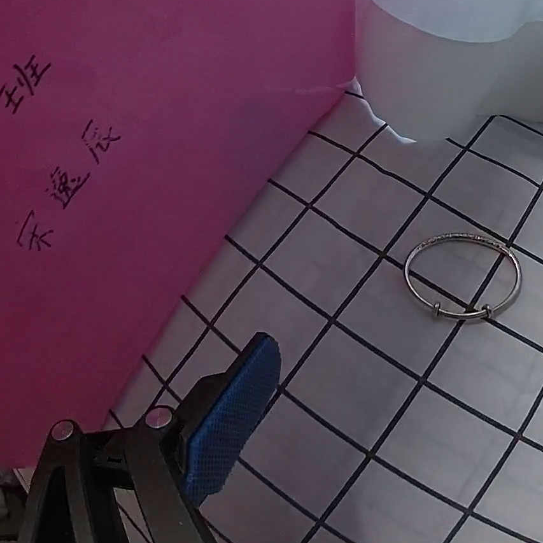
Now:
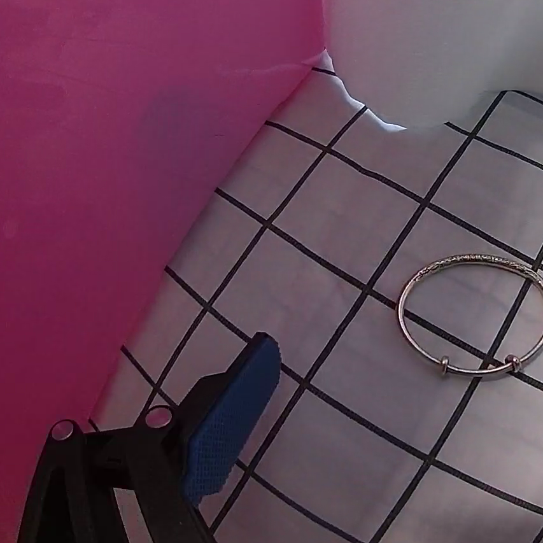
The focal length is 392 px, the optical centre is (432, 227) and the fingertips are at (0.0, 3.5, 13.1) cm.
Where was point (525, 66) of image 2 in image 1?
[510, 96]
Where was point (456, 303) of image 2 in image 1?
[447, 267]
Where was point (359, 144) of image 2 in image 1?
[380, 151]
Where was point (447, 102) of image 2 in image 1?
[448, 122]
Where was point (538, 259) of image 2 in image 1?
[511, 239]
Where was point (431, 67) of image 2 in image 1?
[436, 96]
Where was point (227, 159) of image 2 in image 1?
[278, 157]
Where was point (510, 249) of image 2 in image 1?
[490, 231]
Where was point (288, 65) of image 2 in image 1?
[327, 88]
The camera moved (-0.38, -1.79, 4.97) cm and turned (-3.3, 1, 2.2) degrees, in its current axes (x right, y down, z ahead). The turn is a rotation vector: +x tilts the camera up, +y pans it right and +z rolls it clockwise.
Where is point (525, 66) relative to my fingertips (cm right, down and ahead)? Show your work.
Match in image 1: (510, 96)
Lens distortion: too large to triangulate
Depth by eye ~ 16.3 cm
Right of the camera ~ 4.2 cm
Down from the camera ~ -7.3 cm
From the fingertips = (right, down, depth) - fingertips = (4.2, -7.3, 16.3) - (0.0, 3.5, 13.1) = (4.2, -10.8, 3.2) cm
Would closing now pinch that exact spot? no
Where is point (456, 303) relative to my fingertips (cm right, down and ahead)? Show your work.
Match in image 1: (447, 267)
Lens distortion: small
Corrected for the turn = (447, 267) rotated by (3.3, -1, -2.2) degrees = (441, 244)
Parallax in y = 244 - 303 = -59 px
Pixels from centre = 244 - 227 = 17 px
Depth = (focal length * move down - pixels from centre * move ahead) / parallax = (392 * (-1.79) - 17 * 4.97) / (-59) = (-701.68 - 84.49) / (-59) = -786.17 / (-59) = 13.3 cm
Right of the camera = (x - centre x) * depth / focal length = (456 - 432) * 13.3 / 392 = 0.8 cm
Down from the camera = (y - centre y) * depth / focal length = (303 - 227) * 13.3 / 392 = 2.6 cm
From the fingertips = (right, down, depth) - fingertips = (0.8, 2.6, 13.3) - (0.0, 3.5, 13.1) = (0.8, -0.9, 0.2) cm
Would closing now pinch that exact spot? yes
